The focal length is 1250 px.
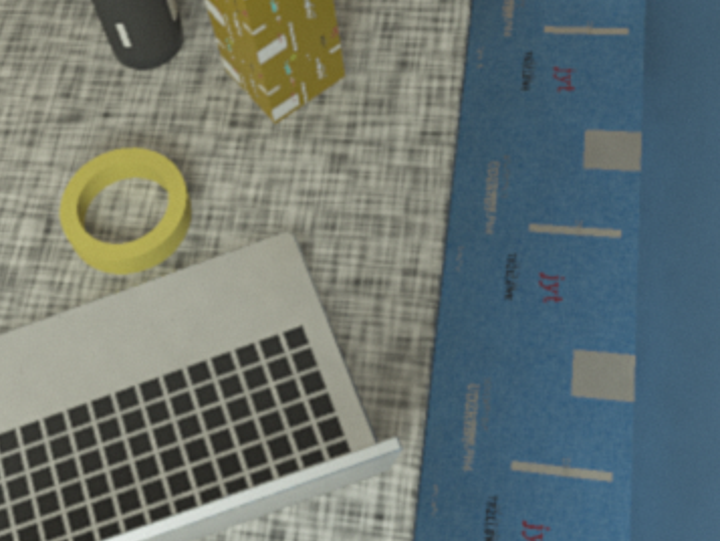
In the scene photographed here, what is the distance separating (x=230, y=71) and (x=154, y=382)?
28.7 centimetres

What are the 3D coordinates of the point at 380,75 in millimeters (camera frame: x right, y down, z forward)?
(17, -162, 1049)

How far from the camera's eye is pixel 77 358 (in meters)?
0.94

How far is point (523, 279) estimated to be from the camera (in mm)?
1695

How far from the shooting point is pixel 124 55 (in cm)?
106.0

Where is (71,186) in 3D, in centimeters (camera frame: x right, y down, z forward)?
(-23.3, -6.8, 99.6)

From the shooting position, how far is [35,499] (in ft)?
2.91

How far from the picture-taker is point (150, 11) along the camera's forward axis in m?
1.01

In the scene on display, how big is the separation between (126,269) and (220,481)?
0.638 feet

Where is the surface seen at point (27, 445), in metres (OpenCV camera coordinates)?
(-0.245, 0.130, 0.907)

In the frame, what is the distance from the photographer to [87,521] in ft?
2.87

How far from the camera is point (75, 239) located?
0.97 meters

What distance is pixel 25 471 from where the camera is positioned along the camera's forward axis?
2.946 feet

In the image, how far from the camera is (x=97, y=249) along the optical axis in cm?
96.6
